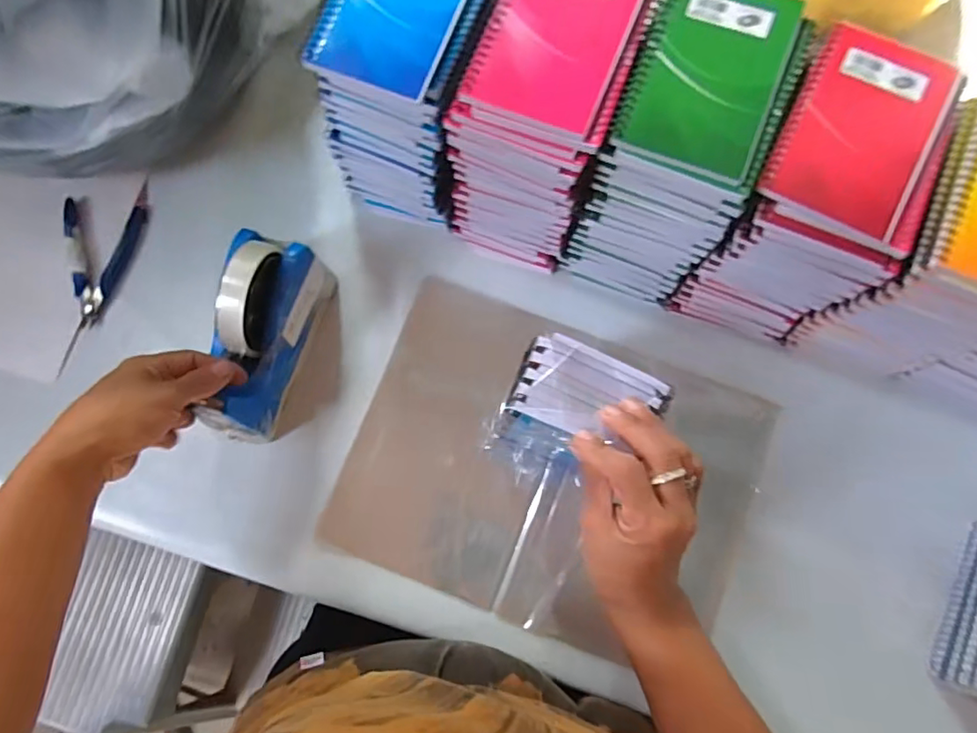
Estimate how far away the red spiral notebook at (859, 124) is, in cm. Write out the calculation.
Edge pixels: (901, 43), (817, 227)
Real size: about 12.3 cm
Size in pixels = sqrt((901 - 817)^2 + (227 - 43)^2) = 202 px
Focal length: about 560 px
Depth = focal length * real size / size in pixels = 560 * 12.3 / 202 = 34.1 cm
